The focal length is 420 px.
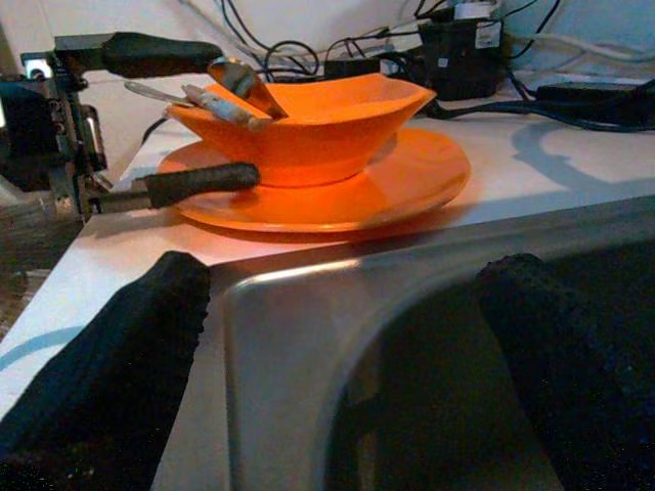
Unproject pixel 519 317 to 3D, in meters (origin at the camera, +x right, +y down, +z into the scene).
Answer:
(0.038, 0.016, 0.081)

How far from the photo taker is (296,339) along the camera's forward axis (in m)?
0.15

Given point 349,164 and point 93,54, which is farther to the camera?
point 349,164

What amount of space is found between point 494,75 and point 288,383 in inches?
23.76

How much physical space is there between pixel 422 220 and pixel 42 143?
0.19 metres

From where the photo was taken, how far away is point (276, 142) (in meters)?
0.23

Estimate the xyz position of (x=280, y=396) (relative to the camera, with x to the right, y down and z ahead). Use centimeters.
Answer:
(-1.5, 4.9, 12.6)

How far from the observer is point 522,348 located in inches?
3.17

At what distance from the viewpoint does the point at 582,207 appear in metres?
0.24

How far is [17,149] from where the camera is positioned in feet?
0.62

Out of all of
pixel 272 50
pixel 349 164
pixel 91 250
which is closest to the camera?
pixel 91 250

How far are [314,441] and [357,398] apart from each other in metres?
0.03

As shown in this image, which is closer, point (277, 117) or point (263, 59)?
point (277, 117)

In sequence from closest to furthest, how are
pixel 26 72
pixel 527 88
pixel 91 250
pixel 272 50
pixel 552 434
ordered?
1. pixel 552 434
2. pixel 26 72
3. pixel 91 250
4. pixel 527 88
5. pixel 272 50

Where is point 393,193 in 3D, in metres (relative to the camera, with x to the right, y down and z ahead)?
(0.040, -0.028, 0.257)

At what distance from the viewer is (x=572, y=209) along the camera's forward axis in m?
0.24

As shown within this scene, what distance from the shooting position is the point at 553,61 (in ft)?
1.75

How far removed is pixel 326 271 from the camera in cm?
18.9

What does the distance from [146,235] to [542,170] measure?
0.28 meters

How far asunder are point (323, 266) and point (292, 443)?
9.0 centimetres

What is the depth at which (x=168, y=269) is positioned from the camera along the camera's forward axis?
85 mm

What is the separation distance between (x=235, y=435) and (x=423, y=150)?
0.855 ft

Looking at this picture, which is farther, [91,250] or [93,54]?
[91,250]
